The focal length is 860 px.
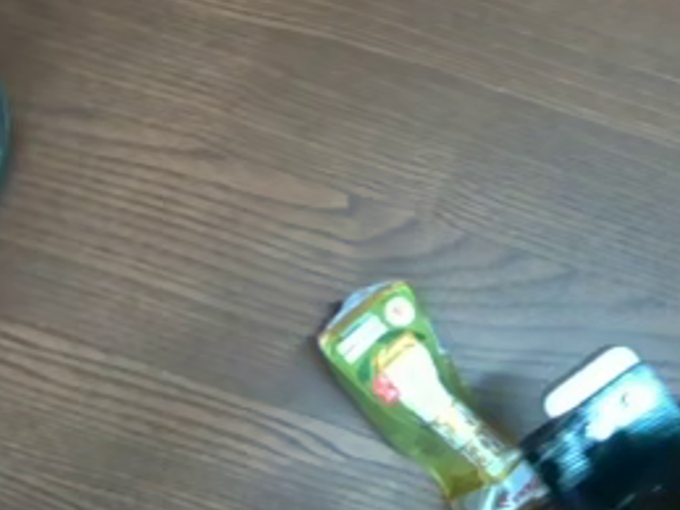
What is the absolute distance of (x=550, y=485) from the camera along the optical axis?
1.016 ft

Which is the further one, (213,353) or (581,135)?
(581,135)

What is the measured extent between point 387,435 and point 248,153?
17.4cm

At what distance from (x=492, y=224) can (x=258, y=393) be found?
0.517 feet

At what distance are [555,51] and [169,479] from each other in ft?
1.065

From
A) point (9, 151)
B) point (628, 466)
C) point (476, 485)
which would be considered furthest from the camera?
point (9, 151)

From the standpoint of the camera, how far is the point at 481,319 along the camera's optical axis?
46.0cm

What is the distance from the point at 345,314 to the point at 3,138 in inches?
7.40

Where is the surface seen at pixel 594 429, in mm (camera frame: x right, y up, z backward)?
(95, -65, -308)

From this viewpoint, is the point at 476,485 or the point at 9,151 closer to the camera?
the point at 476,485

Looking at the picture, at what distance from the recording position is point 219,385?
0.448 metres

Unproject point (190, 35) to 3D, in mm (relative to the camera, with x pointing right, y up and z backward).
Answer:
(-83, 124, -499)

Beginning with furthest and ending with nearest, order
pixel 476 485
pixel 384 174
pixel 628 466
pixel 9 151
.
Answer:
1. pixel 384 174
2. pixel 9 151
3. pixel 476 485
4. pixel 628 466

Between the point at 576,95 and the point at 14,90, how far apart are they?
0.316m

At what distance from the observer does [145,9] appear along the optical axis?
1.648 feet

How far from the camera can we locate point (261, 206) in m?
0.473

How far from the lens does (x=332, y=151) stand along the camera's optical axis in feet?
1.585

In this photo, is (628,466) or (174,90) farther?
(174,90)

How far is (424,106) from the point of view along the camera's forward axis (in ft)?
1.613

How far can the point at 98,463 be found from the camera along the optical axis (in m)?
0.436

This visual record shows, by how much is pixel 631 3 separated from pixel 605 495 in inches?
12.97

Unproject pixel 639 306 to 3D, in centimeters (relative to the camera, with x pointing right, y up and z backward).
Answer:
(16.8, -2.9, -46.5)

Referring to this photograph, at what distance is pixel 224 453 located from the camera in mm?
439
